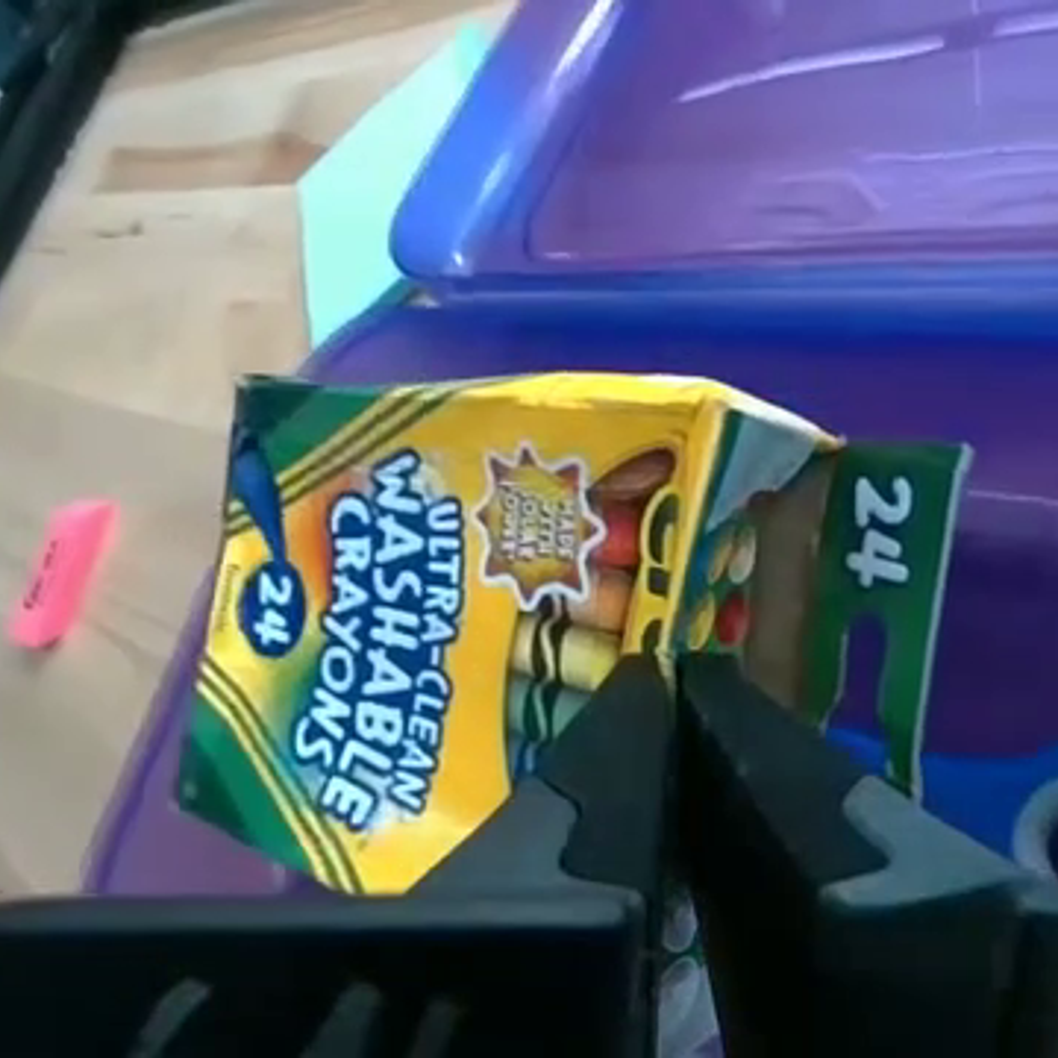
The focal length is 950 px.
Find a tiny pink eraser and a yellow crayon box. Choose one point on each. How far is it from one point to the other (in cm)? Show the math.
Tiny pink eraser: pixel (80, 518), depth ≈ 30.4 cm
Yellow crayon box: pixel (498, 530), depth ≈ 11.7 cm
Offset in the image plane ≈ 15.2 cm
Depth offset = 30.4 - 11.7 = 18.7 cm
Distance = √(offset in the image plane² + depth offset²) = √(15.2² + 18.7²) = 24.1 cm
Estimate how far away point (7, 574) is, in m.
0.319
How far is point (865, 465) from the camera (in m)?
0.116
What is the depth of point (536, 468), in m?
0.115
